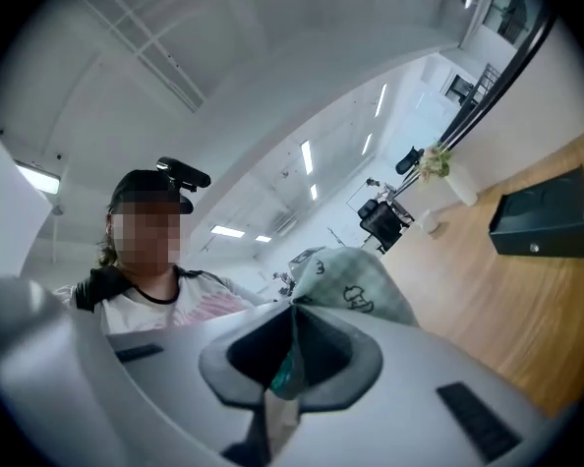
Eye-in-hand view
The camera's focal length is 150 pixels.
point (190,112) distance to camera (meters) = 1.391
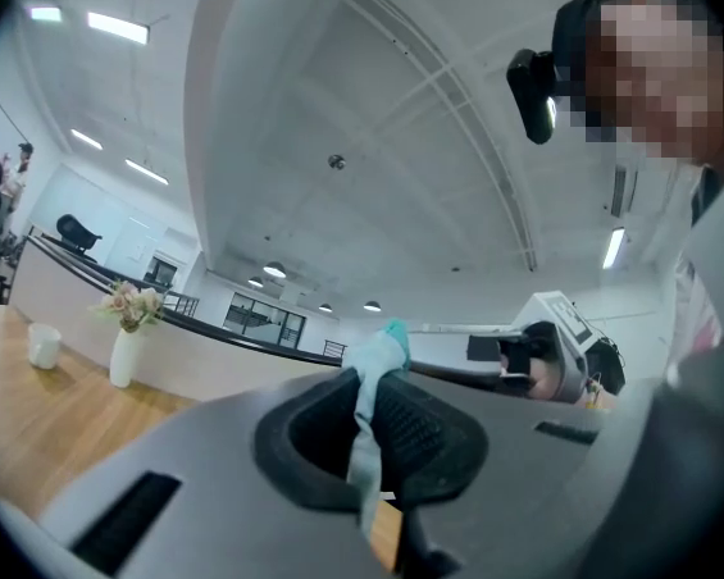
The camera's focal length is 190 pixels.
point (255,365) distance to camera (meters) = 0.659
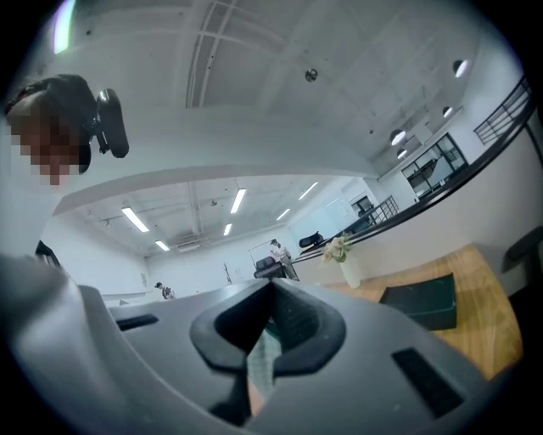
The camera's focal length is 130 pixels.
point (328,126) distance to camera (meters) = 3.007
